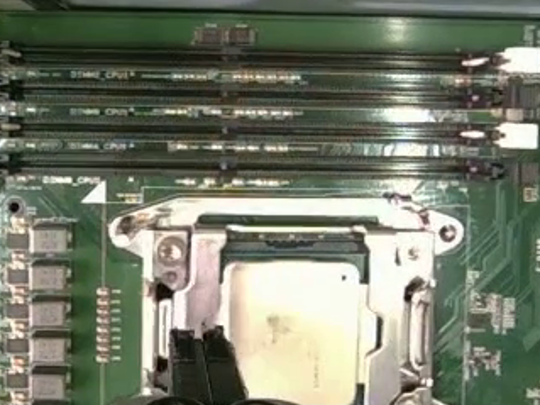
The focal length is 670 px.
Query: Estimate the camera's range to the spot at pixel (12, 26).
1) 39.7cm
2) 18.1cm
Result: 2)
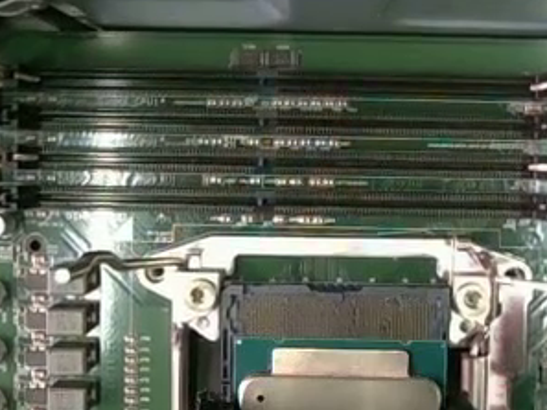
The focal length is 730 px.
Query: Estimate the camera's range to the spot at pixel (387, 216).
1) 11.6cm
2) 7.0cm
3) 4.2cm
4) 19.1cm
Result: 4)
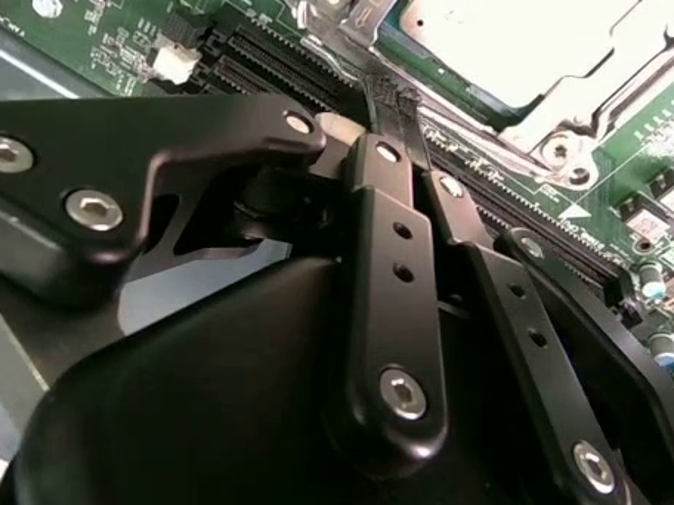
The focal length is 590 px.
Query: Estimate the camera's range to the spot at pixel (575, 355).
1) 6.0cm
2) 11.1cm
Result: 2)
